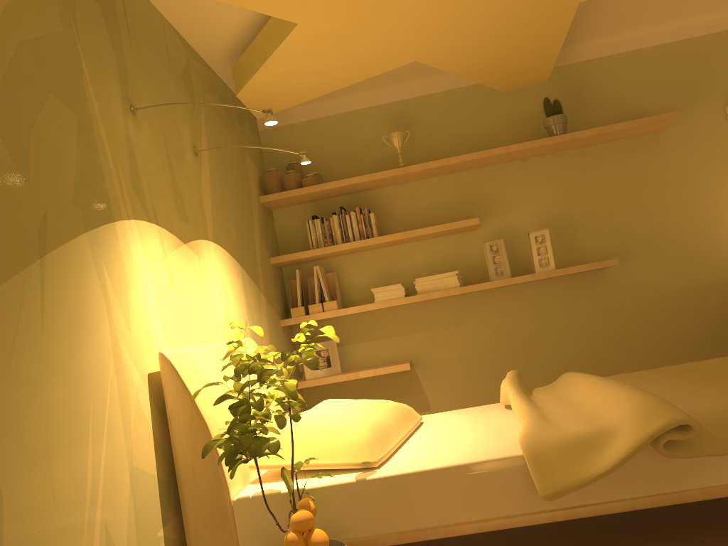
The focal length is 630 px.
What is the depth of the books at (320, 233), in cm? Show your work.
Opposite edges: (318, 218), (322, 247)
True size ≈ 19.0 cm
Size in the image = √((322 − 318)² + (247 − 218)²) = 29 px
Depth = focal length × true size ÷ size in the image = 630 × 19.0 ÷ 29 = 412.8 cm
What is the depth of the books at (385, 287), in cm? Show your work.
Opposite edges: (371, 290), (402, 286)
True size ≈ 20.5 cm
Size in the image = √((402 − 371)² + (290 − 286)²) = 31 px
Depth = focal length × true size ÷ size in the image = 630 × 20.5 ÷ 31 = 416.6 cm
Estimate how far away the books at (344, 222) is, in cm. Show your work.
Opposite edges: (342, 206), (347, 242)
True size ≈ 23.7 cm
Size in the image = √((347 − 342)² + (242 − 206)²) = 36 px
Depth = focal length × true size ÷ size in the image = 630 × 23.7 ÷ 36 = 414.8 cm
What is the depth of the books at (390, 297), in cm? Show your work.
Opposite edges: (374, 299), (405, 295)
True size ≈ 19.8 cm
Size in the image = √((405 − 374)² + (299 − 295)²) = 31 px
Depth = focal length × true size ÷ size in the image = 630 × 19.8 ÷ 31 = 402.4 cm
